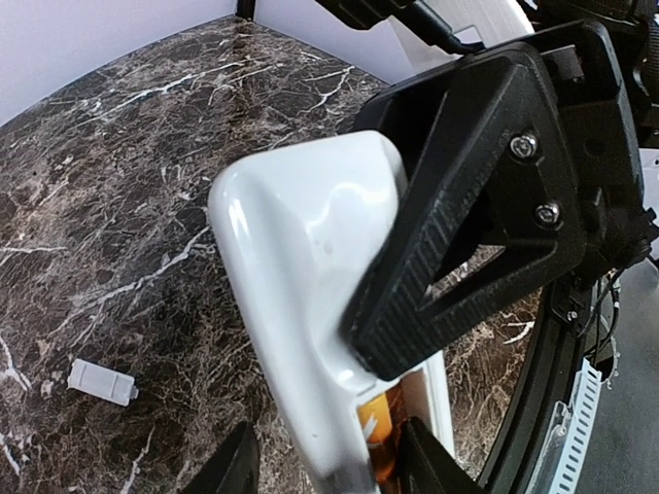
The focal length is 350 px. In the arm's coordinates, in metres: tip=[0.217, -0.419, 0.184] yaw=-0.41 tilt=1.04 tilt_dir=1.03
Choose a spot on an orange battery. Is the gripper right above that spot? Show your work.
Orange battery: at (375, 428)
Spot straight below the gripper: (329, 435)
Offset right in the picture ≈ 0.009 m
Offset up in the picture ≈ 0.000 m
Picture right, in the arm's axes = (cos(yaw), sin(yaw)) = (cos(-0.41), sin(-0.41)) = (0.917, -0.399)
Picture up, in the arm's axes = (-sin(yaw), cos(yaw)) = (0.399, 0.917)
Move = offset right × picture right + offset up × picture up = 0.009 × (0.917, -0.399) + 0.000 × (0.399, 0.917) = (0.008, -0.004) m
Goal = tip + move = (0.217, -0.419) + (0.008, -0.004) = (0.225, -0.423) m
Distance to move = √(0.008² + (-0.004)²) = 0.009 m
Lined up (within 0.02 m)? 0.009 < 0.02, so yes
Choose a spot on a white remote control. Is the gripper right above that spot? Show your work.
White remote control: at (298, 267)
Spot straight below the gripper: (329, 435)
Offset right in the picture ≈ -0.016 m
Offset up in the picture ≈ 0.028 m
Picture right, in the arm's axes = (cos(yaw), sin(yaw)) = (cos(-0.41), sin(-0.41)) = (0.917, -0.399)
Picture up, in the arm's axes = (-sin(yaw), cos(yaw)) = (0.399, 0.917)
Move = offset right × picture right + offset up × picture up = -0.016 × (0.917, -0.399) + 0.028 × (0.399, 0.917) = (-0.003, 0.032) m
Goal = tip + move = (0.217, -0.419) + (-0.003, 0.032) = (0.214, -0.387) m
Distance to move = √((-0.003)² + 0.032²) = 0.032 m
Lined up (within 0.02 m)? 0.032 ≥ 0.02, so no
